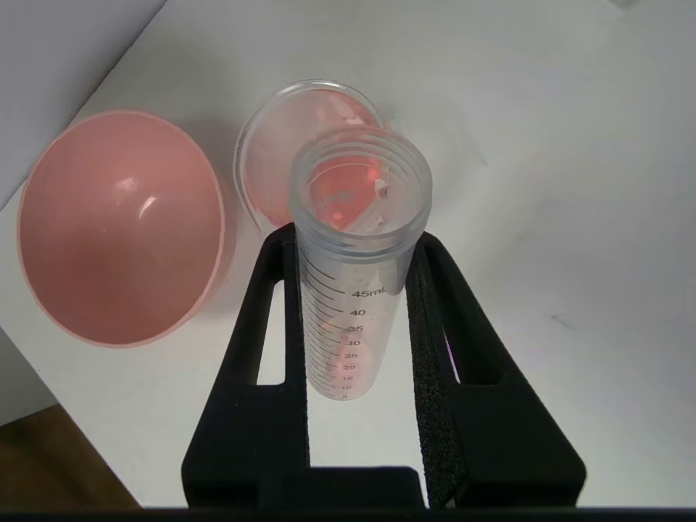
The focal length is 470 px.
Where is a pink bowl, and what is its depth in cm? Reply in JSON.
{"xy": [121, 229], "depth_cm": 35.9}
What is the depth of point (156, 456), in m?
0.369
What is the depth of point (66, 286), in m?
0.322
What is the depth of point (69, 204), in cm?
33.4
